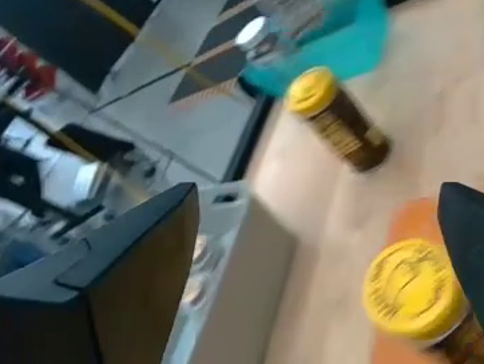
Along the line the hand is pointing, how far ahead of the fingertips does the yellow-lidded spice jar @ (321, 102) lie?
About 0.261 m.
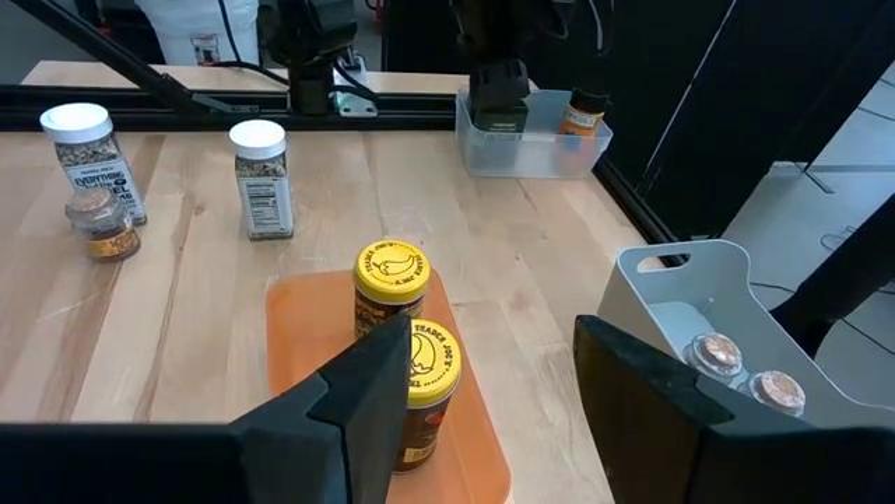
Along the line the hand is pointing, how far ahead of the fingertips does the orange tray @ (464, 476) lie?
About 0.142 m.
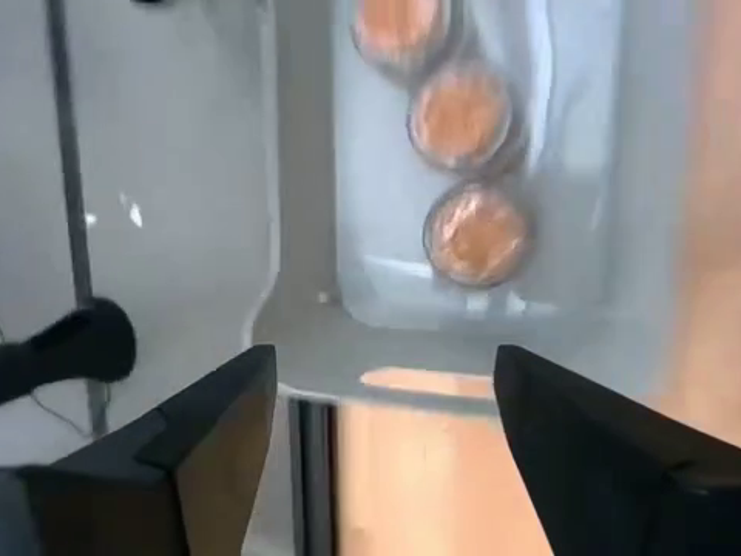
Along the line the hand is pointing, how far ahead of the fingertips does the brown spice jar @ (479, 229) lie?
About 0.067 m.
